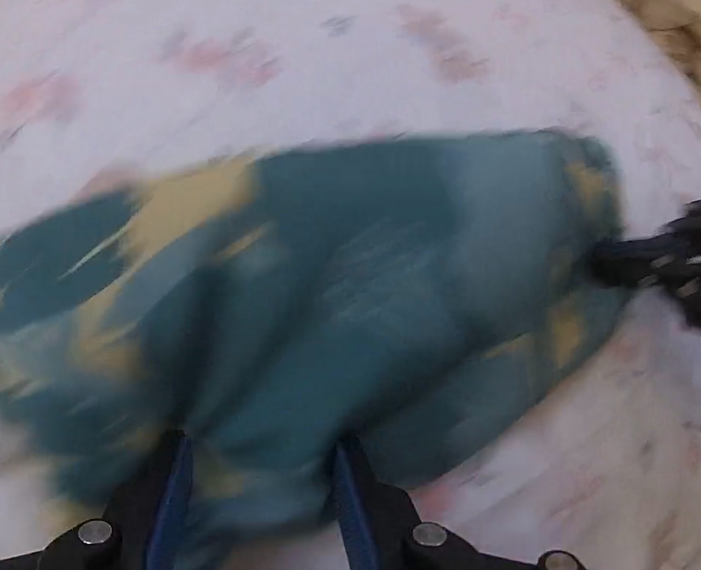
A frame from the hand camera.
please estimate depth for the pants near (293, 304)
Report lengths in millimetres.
115
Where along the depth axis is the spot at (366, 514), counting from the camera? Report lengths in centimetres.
8.4
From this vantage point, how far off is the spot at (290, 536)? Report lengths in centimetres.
12.1
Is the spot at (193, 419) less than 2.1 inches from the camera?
no
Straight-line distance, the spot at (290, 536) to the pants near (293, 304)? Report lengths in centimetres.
7.1
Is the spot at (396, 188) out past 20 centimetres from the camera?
no
